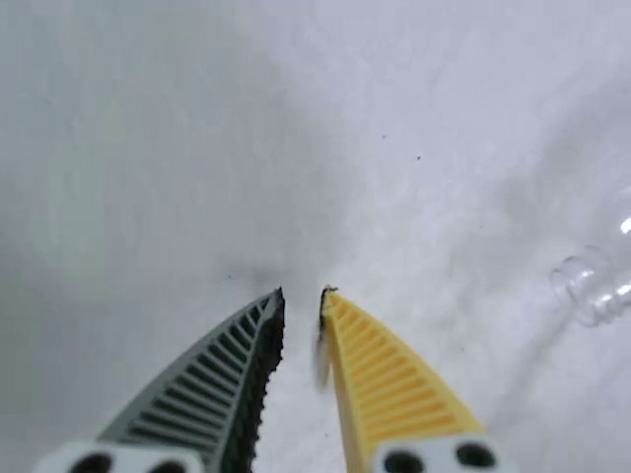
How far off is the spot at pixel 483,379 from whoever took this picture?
5.6 in

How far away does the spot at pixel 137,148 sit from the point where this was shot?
5.3 in

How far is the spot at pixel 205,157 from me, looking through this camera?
5.3 in

